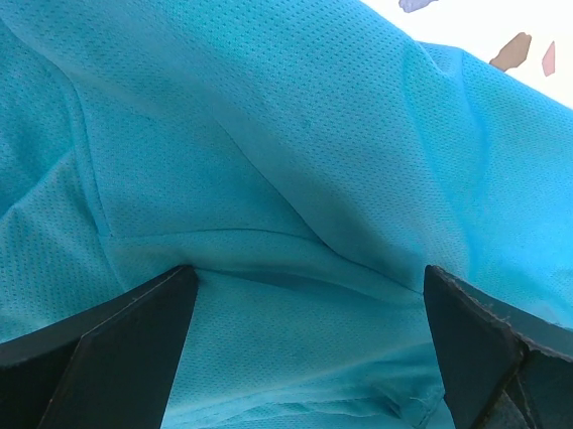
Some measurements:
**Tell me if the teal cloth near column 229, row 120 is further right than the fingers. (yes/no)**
No.

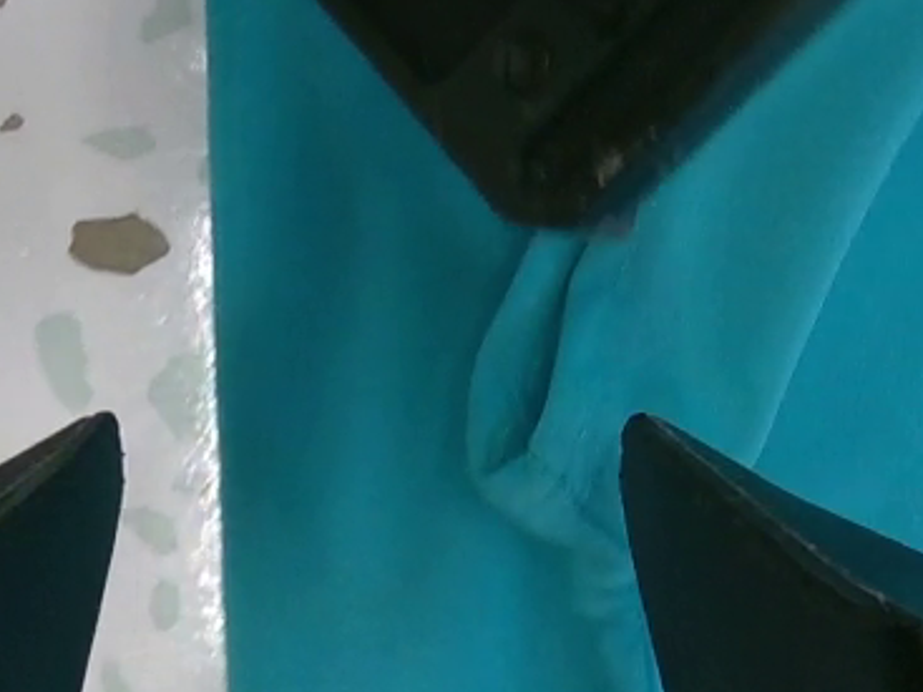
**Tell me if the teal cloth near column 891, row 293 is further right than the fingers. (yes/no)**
Yes.

